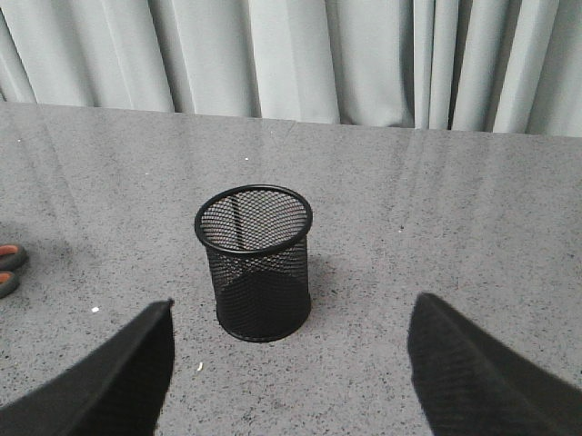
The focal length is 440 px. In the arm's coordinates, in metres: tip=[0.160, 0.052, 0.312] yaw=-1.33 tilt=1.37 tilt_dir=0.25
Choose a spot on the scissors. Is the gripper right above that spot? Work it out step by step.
Scissors: at (13, 253)
Spot straight below the gripper: below the picture
Offset right in the picture ≈ -0.294 m
Offset up in the picture ≈ 0.282 m
Picture right, in the arm's axes = (cos(yaw), sin(yaw)) = (cos(-1.33), sin(-1.33)) = (0.238, -0.971)
Picture up, in the arm's axes = (-sin(yaw), cos(yaw)) = (0.971, 0.238)
Move = offset right · picture right + offset up · picture up = -0.294 · (0.238, -0.971) + 0.282 · (0.971, 0.238) = (0.204, 0.353) m
Goal = tip + move = (0.160, 0.052) + (0.204, 0.353) = (0.364, 0.405) m
Distance to move = √(0.204² + 0.353²) = 0.408 m
Lined up (within 0.02 m)? 0.408 ≥ 0.02, so no
